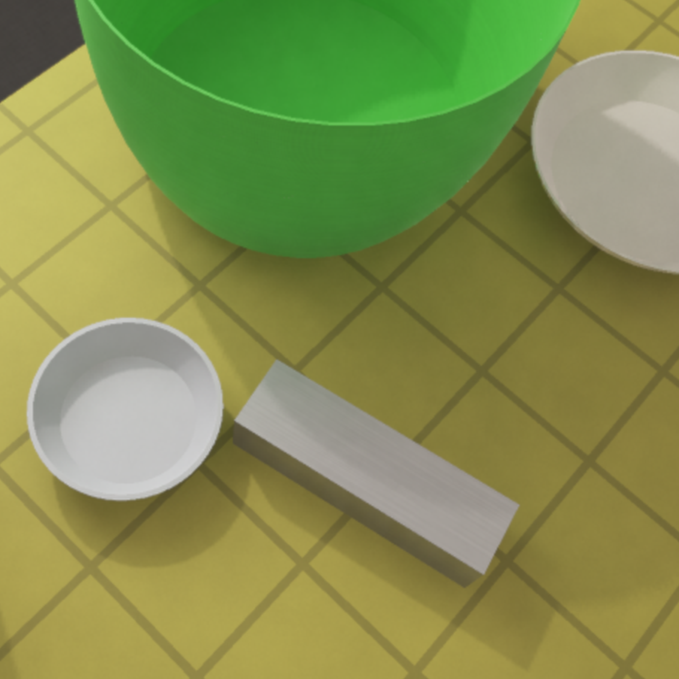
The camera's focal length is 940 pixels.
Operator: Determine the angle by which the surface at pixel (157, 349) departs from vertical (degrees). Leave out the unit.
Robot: 37
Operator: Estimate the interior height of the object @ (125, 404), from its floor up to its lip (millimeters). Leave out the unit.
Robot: 13
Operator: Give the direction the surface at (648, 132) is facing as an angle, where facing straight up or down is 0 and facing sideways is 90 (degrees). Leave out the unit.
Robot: 0
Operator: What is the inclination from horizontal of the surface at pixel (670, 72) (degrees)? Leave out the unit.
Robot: 57
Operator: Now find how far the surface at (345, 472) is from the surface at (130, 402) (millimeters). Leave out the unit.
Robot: 83
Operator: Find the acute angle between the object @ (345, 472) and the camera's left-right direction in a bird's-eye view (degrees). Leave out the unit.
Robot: 30
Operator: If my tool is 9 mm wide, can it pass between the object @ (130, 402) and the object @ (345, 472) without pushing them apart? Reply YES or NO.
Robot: NO
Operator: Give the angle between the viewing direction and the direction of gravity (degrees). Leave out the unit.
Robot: 26
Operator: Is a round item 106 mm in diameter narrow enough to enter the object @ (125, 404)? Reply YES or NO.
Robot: NO
